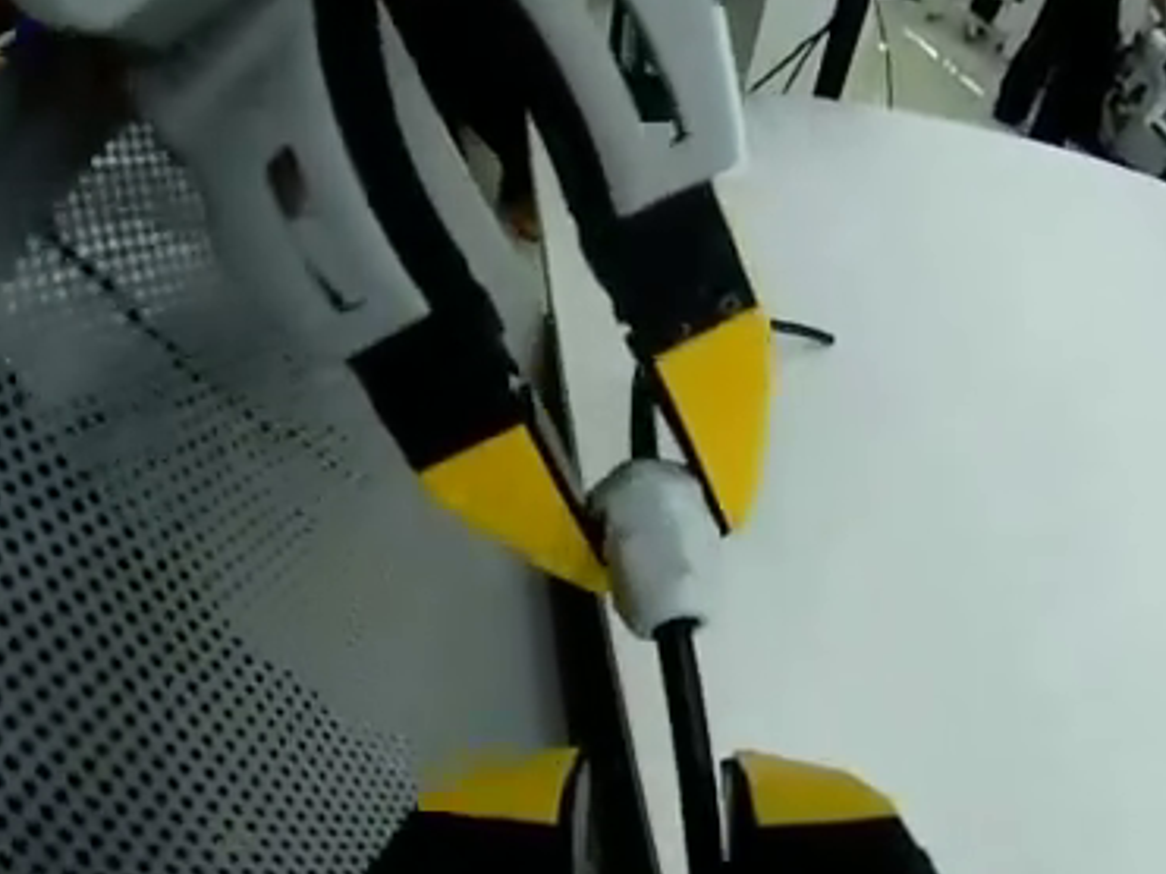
How wide must the gripper open to fit around the gland? Report lengths in cm. Roughly is fine. Answer in JSON. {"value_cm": 2}
At what distance from the camera does the gland appear? Report lengths in cm. Roughly is fine. Answer in JSON. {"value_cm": 11}
